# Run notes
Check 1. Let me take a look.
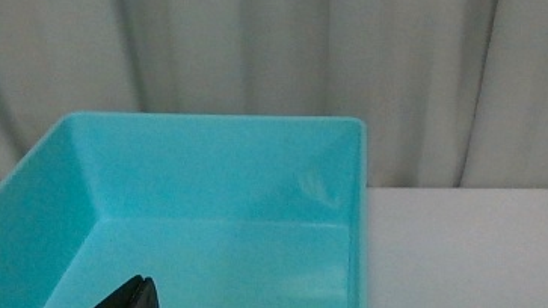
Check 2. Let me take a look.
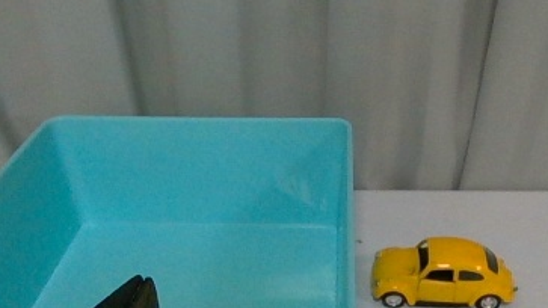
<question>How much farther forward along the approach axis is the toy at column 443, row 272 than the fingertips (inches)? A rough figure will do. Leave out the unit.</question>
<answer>10</answer>
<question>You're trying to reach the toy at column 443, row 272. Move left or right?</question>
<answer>right</answer>
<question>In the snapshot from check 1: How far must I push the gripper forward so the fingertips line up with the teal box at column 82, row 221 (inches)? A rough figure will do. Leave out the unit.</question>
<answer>13</answer>
